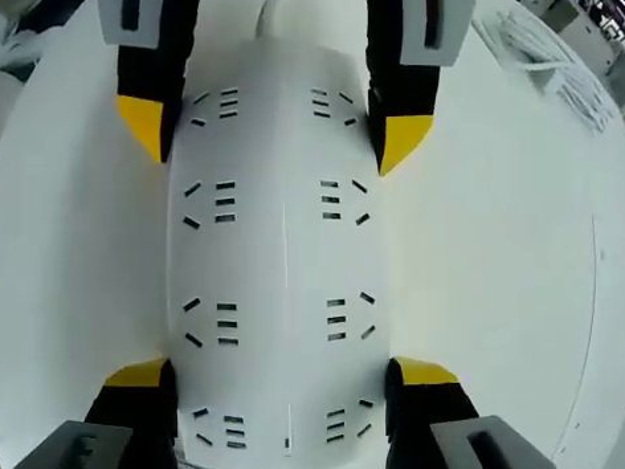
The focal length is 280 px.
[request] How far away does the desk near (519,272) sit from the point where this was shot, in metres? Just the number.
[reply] 0.152
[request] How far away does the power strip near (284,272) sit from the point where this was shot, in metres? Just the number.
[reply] 0.099
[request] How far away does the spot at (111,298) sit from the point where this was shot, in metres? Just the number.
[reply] 0.109
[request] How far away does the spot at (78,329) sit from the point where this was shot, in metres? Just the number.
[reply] 0.102
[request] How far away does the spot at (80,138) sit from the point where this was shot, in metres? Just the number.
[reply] 0.118
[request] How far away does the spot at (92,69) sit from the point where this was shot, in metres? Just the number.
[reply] 0.126
